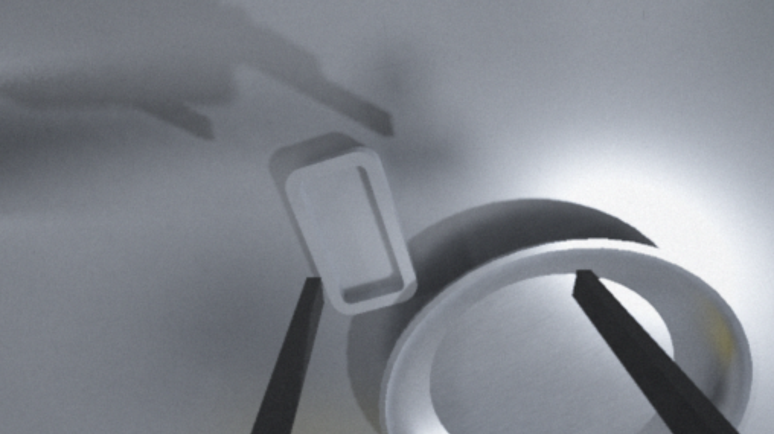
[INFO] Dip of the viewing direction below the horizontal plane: 69 degrees
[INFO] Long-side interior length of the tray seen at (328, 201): 70 millimetres
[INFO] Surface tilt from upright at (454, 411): 90 degrees
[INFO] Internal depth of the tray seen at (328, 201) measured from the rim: 8 millimetres
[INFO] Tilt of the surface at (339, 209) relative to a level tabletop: 0 degrees
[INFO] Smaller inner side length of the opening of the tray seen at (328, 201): 34 millimetres
